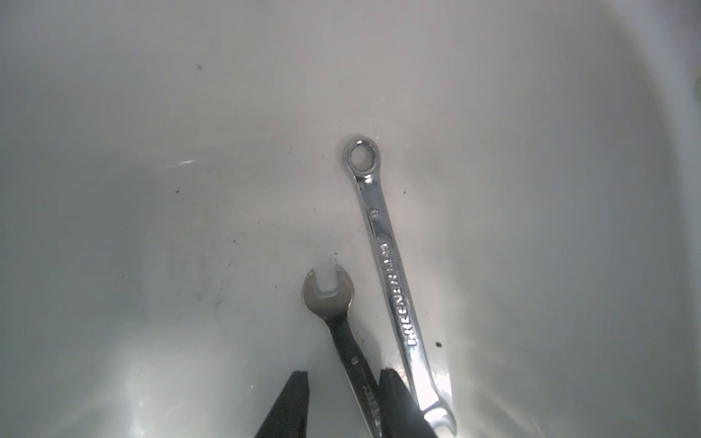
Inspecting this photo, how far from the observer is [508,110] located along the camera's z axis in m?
0.100

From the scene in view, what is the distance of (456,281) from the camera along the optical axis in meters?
0.099

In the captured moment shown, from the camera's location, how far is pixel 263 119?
0.096 metres

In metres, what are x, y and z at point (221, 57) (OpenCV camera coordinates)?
(-0.047, -0.064, 0.095)

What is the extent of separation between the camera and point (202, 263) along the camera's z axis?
94mm

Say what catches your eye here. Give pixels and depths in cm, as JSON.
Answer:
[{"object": "shiny wrench", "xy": [395, 280], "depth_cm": 9.6}, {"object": "dark wrench", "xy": [341, 334], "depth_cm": 9.4}]

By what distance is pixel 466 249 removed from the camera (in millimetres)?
99

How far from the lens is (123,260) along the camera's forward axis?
0.093 metres

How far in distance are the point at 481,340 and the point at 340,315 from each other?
5.9 centimetres

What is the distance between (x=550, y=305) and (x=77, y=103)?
201 mm

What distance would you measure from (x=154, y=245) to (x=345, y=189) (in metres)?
0.076

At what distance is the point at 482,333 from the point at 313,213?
0.082m

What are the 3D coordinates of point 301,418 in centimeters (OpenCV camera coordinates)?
(-1.3, 5.5, 7.9)

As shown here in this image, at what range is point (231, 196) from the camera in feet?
0.314

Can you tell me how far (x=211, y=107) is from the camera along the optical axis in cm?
9.5
